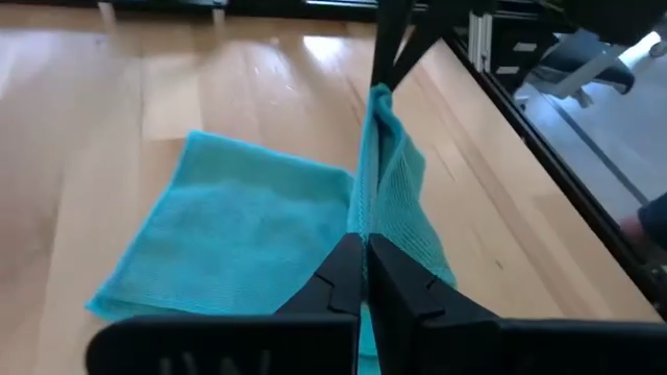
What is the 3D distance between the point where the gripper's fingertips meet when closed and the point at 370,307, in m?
0.021

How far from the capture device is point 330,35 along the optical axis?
0.425m

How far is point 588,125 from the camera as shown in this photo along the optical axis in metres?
1.670

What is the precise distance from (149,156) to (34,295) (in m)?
0.115

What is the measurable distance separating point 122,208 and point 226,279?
9.2cm

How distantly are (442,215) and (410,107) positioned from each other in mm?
138

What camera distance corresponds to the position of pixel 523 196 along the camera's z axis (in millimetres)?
323

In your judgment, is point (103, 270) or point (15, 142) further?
point (15, 142)

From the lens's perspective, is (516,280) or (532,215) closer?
(516,280)

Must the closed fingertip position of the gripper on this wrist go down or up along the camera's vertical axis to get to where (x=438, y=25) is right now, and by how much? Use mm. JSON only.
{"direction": "up", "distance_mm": 106}

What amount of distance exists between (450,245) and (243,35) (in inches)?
12.56

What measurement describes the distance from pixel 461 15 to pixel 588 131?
1940 millimetres

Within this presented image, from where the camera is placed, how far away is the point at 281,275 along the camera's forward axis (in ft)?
0.739

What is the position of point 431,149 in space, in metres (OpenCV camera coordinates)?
(0.095, -0.041, 0.336)

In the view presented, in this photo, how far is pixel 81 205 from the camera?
8.97 inches

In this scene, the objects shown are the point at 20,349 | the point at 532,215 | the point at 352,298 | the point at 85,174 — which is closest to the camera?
the point at 352,298

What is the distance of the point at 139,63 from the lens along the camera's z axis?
0.324 m

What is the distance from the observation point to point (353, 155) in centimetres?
30.8

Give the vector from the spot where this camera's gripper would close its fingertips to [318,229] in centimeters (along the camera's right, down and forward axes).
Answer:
(-2.4, 1.0, 14.3)

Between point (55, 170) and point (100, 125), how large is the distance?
50 millimetres

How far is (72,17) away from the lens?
13.60 inches

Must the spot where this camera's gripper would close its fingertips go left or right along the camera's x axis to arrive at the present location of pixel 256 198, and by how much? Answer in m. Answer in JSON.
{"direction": "left", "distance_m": 0.071}

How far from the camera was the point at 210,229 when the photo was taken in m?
0.232

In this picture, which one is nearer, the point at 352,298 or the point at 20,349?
the point at 352,298

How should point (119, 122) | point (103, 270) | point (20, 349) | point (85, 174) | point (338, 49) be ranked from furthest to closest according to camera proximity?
point (338, 49) > point (119, 122) > point (85, 174) > point (103, 270) > point (20, 349)

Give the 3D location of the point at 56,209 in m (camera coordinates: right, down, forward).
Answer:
(-0.187, 0.013, 0.223)

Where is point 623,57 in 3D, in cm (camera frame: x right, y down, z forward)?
(122.8, -57.0, 142.8)
